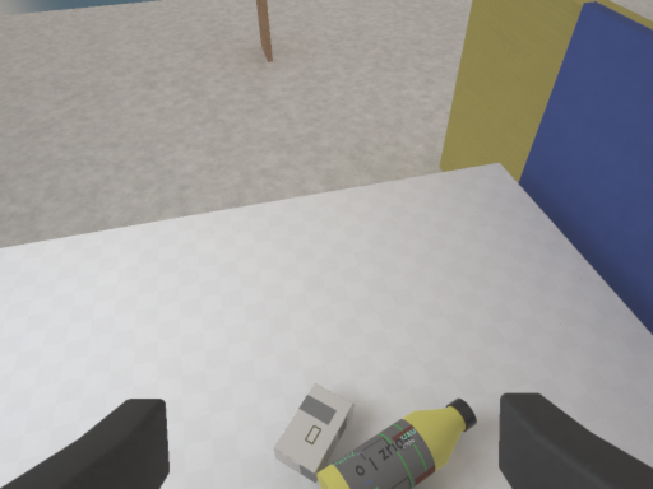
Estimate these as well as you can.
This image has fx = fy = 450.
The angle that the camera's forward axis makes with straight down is 44 deg.
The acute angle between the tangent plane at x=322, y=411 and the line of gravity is 90 deg.
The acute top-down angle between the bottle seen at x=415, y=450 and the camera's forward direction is 59 deg.
